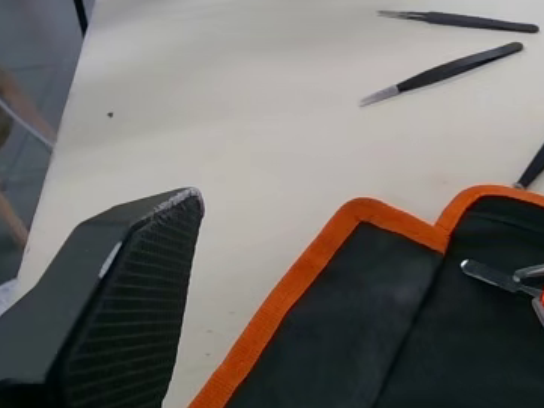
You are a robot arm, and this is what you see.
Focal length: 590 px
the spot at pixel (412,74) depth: 14 inches
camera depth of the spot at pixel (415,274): 10 inches
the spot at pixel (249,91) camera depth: 14 inches
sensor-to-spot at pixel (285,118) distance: 13 inches
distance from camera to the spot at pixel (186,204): 4 inches
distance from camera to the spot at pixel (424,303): 9 inches
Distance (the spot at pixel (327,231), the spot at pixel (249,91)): 5 inches
